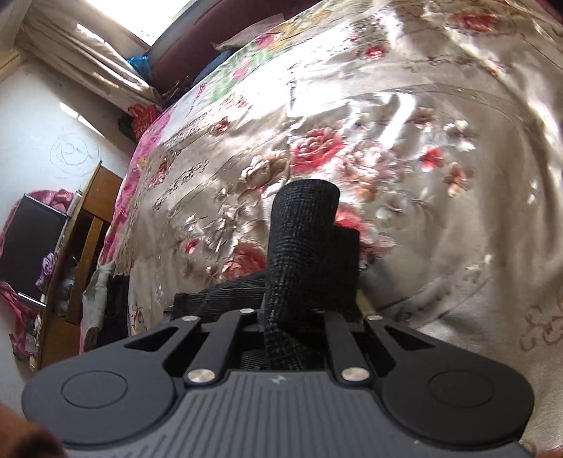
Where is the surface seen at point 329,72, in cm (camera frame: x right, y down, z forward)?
(10.9, -34.5, 46.9)

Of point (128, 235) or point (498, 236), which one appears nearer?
point (498, 236)

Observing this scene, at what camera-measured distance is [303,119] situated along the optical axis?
0.438 metres

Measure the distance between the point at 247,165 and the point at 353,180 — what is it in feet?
0.764

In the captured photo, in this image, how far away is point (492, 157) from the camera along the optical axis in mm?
206

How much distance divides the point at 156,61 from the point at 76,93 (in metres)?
0.915

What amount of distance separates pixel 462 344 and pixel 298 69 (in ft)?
2.061

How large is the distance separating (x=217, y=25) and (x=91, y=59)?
1.190 meters

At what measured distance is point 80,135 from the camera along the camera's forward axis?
1.767 metres

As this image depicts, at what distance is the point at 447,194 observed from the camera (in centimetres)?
23.3

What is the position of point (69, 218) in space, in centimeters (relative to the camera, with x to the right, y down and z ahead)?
(-144.1, -11.9, 139.8)

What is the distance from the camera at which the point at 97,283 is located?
0.562 metres

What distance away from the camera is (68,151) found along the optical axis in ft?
5.344

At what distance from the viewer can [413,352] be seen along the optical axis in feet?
0.200

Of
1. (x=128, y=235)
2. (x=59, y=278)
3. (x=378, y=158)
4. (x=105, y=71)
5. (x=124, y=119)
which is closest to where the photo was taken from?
(x=378, y=158)

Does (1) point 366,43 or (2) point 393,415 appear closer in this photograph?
(2) point 393,415

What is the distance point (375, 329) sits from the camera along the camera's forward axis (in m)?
0.077

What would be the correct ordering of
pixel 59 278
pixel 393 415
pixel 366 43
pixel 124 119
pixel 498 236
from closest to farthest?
pixel 393 415
pixel 498 236
pixel 366 43
pixel 59 278
pixel 124 119

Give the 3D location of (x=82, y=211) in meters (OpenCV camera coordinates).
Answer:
(-1.169, -0.146, 1.262)

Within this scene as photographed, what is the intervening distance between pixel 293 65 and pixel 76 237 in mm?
1496

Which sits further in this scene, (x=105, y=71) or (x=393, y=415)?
(x=105, y=71)

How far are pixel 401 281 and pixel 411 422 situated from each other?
218 millimetres

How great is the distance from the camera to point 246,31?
145.3 cm
